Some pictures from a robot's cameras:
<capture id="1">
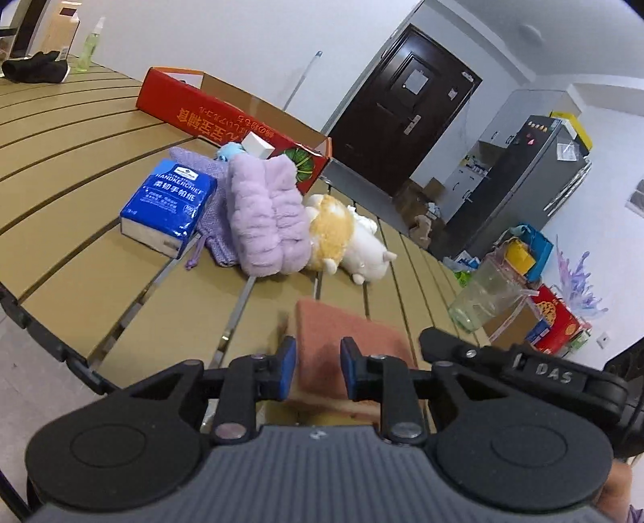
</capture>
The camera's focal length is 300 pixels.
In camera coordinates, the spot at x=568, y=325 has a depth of 116.2 cm.
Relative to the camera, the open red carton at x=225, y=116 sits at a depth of 38.4 cm.
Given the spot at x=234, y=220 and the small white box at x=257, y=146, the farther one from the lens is the small white box at x=257, y=146.
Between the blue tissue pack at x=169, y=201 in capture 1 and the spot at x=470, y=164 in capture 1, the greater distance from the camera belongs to the spot at x=470, y=164 in capture 1.
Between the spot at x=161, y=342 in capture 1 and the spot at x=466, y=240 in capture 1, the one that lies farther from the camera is the spot at x=466, y=240 in capture 1.
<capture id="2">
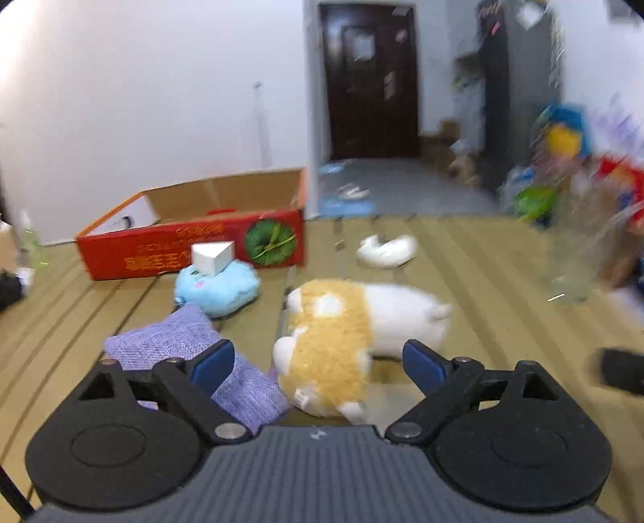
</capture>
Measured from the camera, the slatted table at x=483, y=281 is 30.5 cm away.
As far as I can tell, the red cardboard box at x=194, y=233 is 32.9 cm from the camera.
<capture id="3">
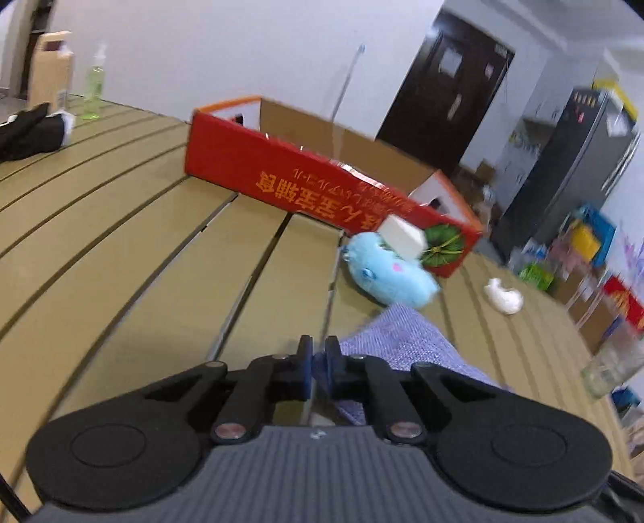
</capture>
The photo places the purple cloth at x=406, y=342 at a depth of 18.2 cm.
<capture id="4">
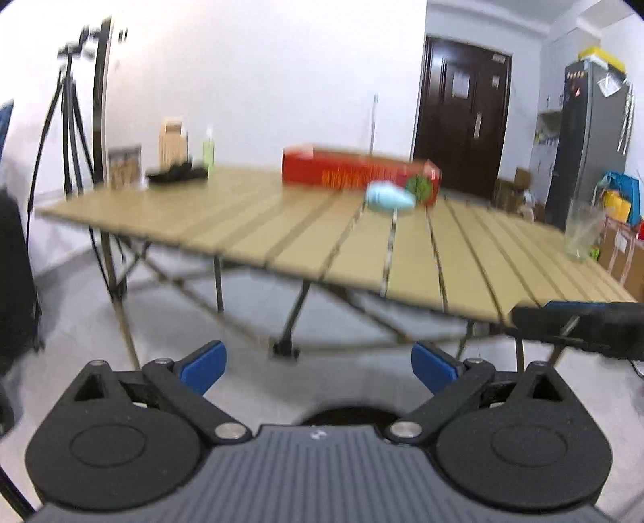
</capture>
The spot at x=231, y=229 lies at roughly 37.5 cm from the camera.
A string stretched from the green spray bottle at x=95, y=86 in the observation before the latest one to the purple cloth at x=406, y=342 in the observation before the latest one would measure 54.0 cm.
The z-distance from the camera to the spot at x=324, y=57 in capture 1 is 131.4 cm.
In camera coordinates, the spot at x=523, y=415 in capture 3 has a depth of 5.3 cm.
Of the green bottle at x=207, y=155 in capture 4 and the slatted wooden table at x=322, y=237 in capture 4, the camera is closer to the slatted wooden table.
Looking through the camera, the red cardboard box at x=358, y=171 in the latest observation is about 58.4 cm away.
